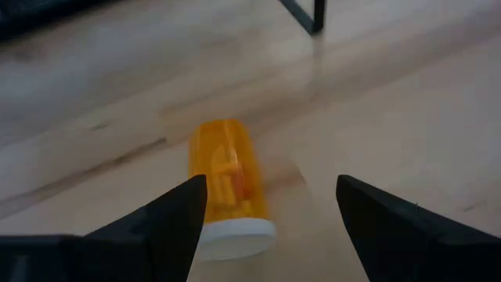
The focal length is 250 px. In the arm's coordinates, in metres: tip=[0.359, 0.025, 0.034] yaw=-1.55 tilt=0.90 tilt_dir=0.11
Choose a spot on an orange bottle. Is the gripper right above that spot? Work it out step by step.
Orange bottle: pixel (228, 188)
Going straight down, the gripper lands at: (278, 215)
Error right in the picture ≈ -0.025 m
Error up in the picture ≈ 0.008 m
Picture right, in the arm's axes = (cos(yaw), sin(yaw)) = (cos(-1.55), sin(-1.55)) = (0.021, -1.000)
Picture up, in the arm's axes = (-sin(yaw), cos(yaw)) = (1.000, 0.021)
Move = error right × picture right + error up × picture up = -0.025 × (0.021, -1.000) + 0.008 × (1.000, 0.021) = (0.007, 0.025) m
Goal = tip + move = (0.359, 0.025) + (0.007, 0.025) = (0.366, 0.050) m
Length of the move = √(0.007² + 0.025²) = 0.026 m
Lined up (within 0.02 m)? 0.026 ≥ 0.02, so no
